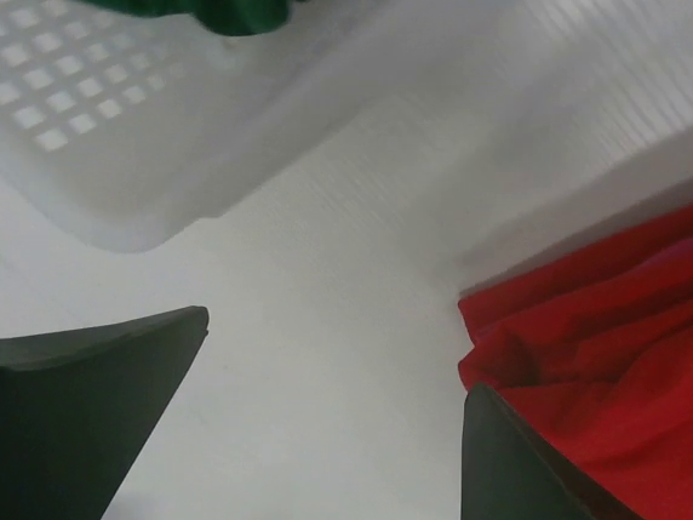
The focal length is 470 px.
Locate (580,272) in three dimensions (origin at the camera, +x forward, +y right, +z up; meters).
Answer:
(0.213, 0.108, -0.006)

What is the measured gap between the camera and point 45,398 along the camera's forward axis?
0.077m

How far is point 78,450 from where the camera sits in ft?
0.288

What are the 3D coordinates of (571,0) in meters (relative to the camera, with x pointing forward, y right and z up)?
(0.176, 0.084, 0.097)

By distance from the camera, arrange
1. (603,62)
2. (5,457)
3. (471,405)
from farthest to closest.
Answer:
(603,62)
(471,405)
(5,457)

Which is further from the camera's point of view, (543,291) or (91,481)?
(543,291)

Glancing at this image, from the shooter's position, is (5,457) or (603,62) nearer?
(5,457)

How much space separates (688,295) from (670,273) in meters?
0.011

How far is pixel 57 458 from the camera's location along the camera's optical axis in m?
0.083

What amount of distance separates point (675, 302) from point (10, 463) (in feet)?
0.684

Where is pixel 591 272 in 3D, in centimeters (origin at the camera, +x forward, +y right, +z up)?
(21.0, 11.1, -0.6)

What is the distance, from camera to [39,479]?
79mm

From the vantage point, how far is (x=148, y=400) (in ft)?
0.362

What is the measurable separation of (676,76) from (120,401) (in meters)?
0.222

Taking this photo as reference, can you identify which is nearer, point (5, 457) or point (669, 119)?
point (5, 457)

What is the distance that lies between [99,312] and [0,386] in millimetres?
302

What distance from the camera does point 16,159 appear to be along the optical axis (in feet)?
0.591

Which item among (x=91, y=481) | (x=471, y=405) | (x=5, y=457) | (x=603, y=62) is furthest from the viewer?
(x=603, y=62)

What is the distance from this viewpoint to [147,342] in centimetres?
10.8

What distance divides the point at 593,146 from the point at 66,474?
21.7 centimetres

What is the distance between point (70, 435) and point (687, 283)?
7.95 inches

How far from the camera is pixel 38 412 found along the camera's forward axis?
0.076 metres

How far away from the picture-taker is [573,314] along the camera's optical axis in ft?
0.634
